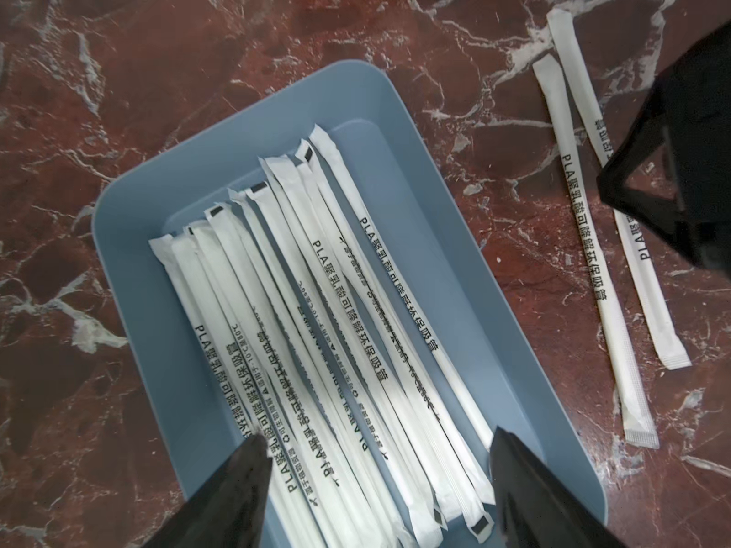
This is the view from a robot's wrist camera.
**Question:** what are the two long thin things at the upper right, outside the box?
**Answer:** paper-wrapped straws

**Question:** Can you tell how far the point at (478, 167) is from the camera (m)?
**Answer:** around 0.205 m

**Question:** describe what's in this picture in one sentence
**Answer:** a blue-grey plastic box full of paper-wrapped straws sits on a reddish-brown marbled surface, with two more wrapped straws lying beside it and black gripper parts at the edges.

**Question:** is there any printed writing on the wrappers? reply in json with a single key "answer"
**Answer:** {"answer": "yes"}

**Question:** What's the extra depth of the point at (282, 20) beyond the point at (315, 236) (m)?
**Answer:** around 0.034 m

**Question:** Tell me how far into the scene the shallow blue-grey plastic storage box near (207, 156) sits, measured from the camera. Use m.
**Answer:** around 0.192 m

